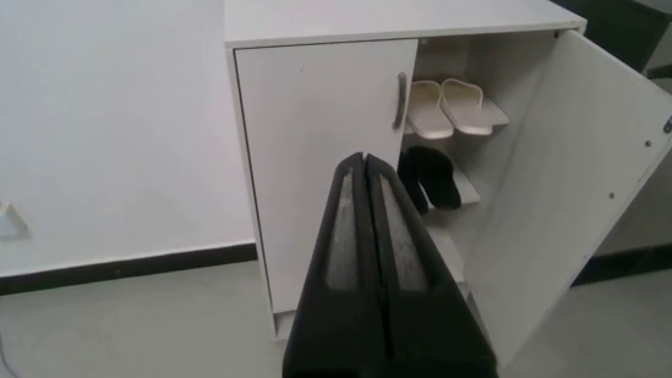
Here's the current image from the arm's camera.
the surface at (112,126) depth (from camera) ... 89.9 cm.
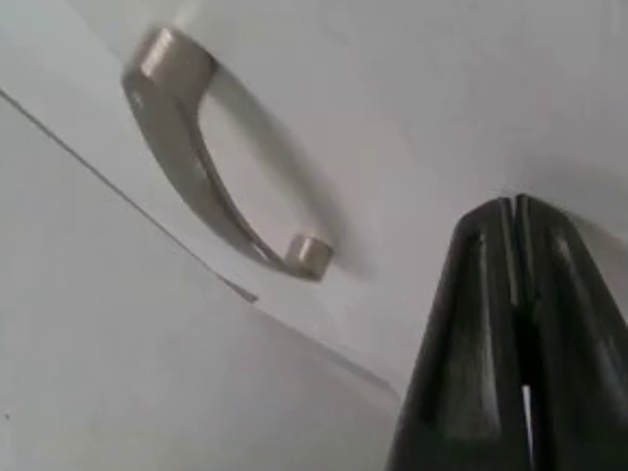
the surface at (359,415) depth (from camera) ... 93.9 cm.
